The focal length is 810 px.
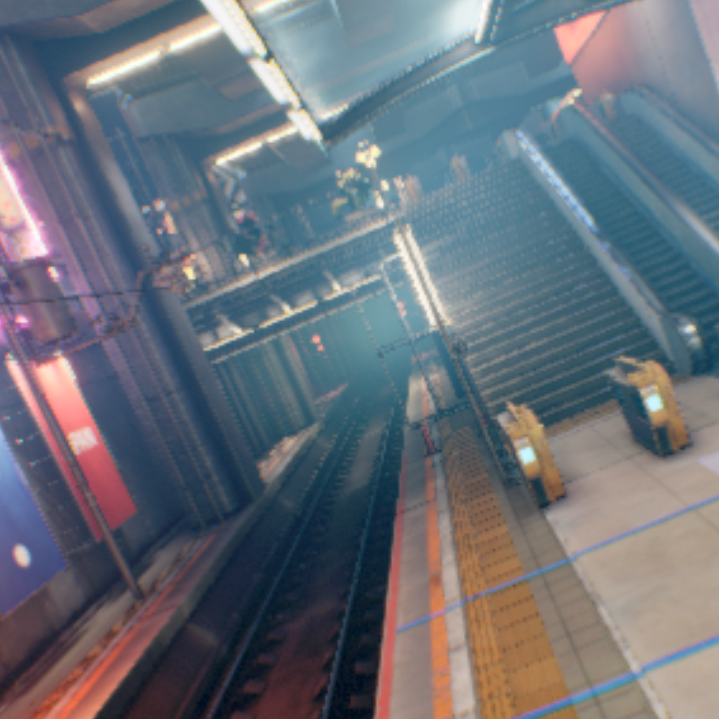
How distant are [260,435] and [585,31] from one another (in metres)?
19.8

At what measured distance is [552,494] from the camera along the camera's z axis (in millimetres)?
11876

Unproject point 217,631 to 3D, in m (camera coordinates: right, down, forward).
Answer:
(-2.75, 5.47, 16.23)

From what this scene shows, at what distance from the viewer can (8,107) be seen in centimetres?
2207

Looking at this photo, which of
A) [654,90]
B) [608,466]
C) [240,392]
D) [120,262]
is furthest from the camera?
[240,392]

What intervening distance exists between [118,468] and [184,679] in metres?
7.79

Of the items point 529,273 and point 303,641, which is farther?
point 529,273

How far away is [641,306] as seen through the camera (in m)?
17.4

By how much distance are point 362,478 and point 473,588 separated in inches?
662

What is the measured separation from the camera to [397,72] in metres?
36.0

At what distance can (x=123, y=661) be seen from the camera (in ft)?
44.6

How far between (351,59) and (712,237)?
2087 cm

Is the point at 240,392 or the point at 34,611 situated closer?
the point at 34,611

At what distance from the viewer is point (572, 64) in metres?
31.1

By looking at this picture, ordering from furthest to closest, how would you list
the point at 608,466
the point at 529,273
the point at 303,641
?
the point at 529,273
the point at 303,641
the point at 608,466

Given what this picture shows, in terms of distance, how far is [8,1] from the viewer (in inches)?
847

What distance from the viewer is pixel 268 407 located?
121 ft

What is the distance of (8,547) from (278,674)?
5554 millimetres

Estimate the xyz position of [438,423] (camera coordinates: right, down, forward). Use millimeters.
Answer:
(2385, 1917, 23319)

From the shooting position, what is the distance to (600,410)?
53.2 ft

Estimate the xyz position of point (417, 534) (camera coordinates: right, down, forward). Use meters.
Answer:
(1.04, 2.98, 13.40)

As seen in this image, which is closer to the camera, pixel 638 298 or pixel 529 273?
pixel 638 298

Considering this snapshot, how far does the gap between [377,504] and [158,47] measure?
13698mm
